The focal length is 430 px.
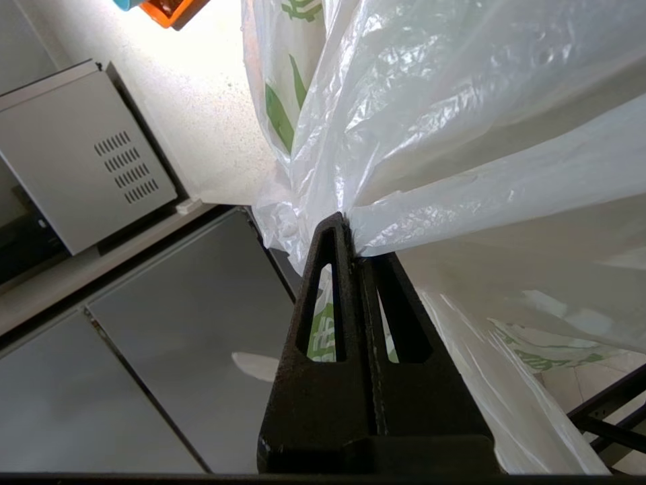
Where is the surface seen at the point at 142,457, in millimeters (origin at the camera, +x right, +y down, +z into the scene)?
(-354, 421, 849)

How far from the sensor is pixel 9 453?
728 millimetres

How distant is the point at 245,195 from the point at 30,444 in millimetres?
578

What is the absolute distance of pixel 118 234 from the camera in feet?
3.164

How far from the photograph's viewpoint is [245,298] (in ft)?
3.073

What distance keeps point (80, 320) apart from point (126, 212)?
0.265m

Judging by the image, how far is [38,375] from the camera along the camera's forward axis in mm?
743

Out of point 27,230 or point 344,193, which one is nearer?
point 344,193

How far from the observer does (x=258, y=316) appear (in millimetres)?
957

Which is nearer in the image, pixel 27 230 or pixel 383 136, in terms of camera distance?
pixel 383 136

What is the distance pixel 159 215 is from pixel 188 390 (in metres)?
0.391

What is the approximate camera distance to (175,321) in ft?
2.817

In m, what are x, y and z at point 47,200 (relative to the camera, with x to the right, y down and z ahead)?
(-0.542, -0.083, 0.847)

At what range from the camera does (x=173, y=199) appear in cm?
103.4

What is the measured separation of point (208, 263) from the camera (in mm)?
885

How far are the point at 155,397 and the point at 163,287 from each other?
0.218 m

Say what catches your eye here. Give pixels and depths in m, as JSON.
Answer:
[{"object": "refrigerator", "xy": [182, 350], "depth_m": 0.870}]
